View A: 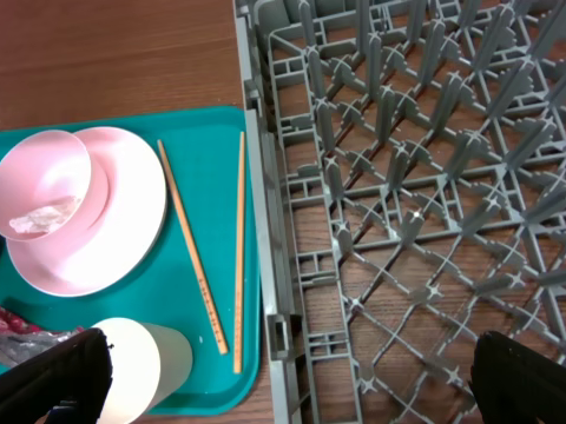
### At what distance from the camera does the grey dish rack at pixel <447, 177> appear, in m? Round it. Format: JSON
{"value_m": 0.34}

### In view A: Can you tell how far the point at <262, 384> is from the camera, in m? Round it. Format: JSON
{"value_m": 0.34}

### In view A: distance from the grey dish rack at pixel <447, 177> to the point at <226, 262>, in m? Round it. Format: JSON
{"value_m": 0.22}

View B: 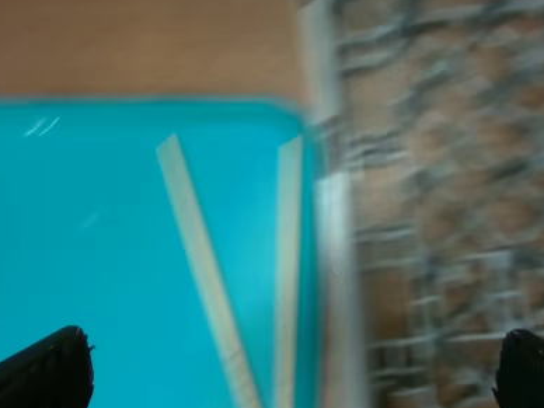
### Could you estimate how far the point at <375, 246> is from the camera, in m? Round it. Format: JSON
{"value_m": 0.31}

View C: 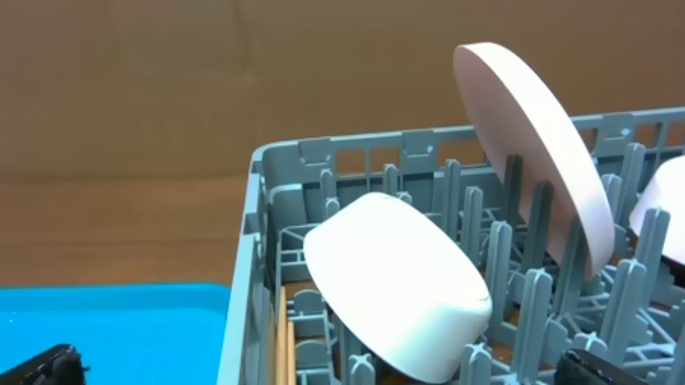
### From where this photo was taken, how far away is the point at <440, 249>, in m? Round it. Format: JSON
{"value_m": 0.29}

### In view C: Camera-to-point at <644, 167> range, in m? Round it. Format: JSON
{"value_m": 0.48}

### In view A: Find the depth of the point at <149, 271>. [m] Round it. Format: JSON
{"value_m": 0.39}

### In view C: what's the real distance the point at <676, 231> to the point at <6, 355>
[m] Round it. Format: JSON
{"value_m": 0.49}

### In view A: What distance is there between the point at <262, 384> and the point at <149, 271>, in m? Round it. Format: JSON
{"value_m": 0.16}

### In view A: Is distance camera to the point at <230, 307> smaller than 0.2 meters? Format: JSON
{"value": false}

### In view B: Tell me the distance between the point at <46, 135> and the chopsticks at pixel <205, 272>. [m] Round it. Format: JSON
{"value_m": 0.18}

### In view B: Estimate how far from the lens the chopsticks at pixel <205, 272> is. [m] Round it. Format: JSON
{"value_m": 0.34}

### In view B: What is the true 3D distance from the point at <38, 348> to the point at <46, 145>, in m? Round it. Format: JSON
{"value_m": 0.33}

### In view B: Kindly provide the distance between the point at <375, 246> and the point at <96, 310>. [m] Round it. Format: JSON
{"value_m": 0.22}

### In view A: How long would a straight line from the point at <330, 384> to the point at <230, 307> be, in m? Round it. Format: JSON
{"value_m": 0.11}

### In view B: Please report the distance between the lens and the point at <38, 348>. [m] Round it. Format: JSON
{"value_m": 0.08}

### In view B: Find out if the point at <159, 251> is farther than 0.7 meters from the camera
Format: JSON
{"value": false}

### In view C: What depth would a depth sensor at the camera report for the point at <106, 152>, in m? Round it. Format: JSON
{"value_m": 0.64}

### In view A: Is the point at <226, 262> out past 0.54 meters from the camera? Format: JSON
{"value": false}

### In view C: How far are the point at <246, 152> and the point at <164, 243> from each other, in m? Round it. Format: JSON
{"value_m": 0.18}

